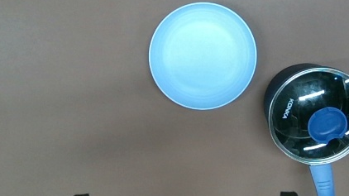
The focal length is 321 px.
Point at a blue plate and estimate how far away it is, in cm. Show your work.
Pixel: (203, 55)
Edges: (148, 56), (257, 56)
Span in the image = 257 - 148 = 109 px
Physical span ≈ 20.2 cm
Distance from the camera = focal length · physical span / span in the image = 321 · 20.2 / 109 = 59.5 cm
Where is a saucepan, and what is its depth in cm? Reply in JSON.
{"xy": [318, 115], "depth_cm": 49.2}
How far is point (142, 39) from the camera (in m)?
0.612
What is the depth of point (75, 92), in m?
0.631
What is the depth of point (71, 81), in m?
0.627
